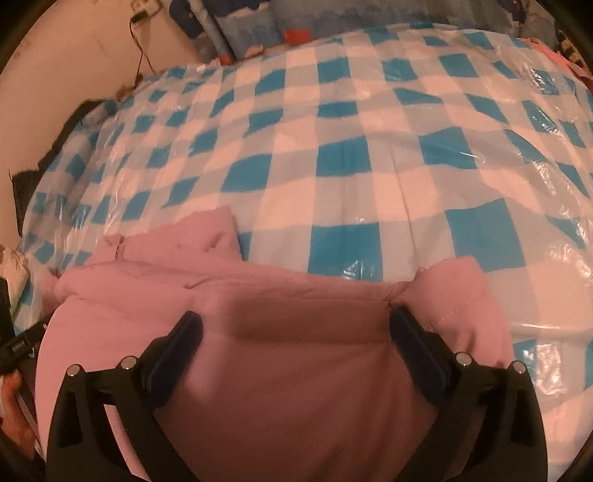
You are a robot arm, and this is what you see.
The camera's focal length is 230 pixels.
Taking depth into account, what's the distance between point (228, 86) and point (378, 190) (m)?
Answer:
0.424 m
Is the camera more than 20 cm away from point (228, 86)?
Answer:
Yep
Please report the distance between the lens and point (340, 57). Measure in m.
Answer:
0.330 m
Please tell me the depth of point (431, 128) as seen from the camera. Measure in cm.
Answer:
21.0 cm
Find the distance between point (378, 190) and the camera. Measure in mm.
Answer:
194 mm
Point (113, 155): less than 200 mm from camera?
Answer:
Nope
